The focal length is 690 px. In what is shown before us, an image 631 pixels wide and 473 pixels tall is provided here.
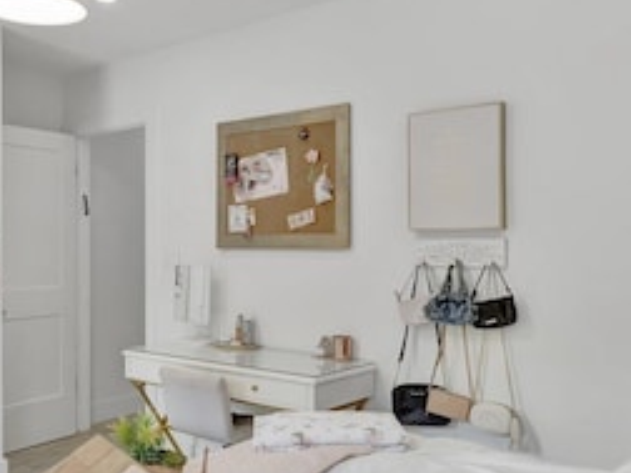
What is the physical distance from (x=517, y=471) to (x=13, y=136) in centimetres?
353

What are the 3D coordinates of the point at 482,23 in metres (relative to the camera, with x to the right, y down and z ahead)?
(0.67, -0.89, 3.05)

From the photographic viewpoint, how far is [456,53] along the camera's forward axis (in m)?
3.12

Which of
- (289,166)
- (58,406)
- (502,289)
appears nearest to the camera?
(502,289)

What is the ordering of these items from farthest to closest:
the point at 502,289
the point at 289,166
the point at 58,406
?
the point at 58,406, the point at 289,166, the point at 502,289

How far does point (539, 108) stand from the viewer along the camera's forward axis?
9.58 feet

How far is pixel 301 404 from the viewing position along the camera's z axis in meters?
2.96

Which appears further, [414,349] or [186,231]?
[186,231]

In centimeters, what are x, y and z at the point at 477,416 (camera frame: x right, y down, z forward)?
(63, 73, 289)

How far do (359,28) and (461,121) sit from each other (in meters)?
0.72

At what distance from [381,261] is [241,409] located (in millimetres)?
1039

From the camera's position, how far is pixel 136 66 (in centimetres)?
424

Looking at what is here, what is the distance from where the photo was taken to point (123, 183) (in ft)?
16.2

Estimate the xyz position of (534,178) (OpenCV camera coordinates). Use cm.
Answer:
(86, -23, 293)

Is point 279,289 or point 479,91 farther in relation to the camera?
point 279,289

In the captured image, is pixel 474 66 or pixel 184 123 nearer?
pixel 474 66

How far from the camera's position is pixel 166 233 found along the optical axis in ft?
13.5

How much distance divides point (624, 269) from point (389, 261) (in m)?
0.98

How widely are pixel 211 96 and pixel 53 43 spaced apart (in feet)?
3.36

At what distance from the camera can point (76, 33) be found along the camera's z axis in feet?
12.5

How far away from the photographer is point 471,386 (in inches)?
120

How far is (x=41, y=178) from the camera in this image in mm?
4335

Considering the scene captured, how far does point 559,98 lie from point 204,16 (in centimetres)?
180
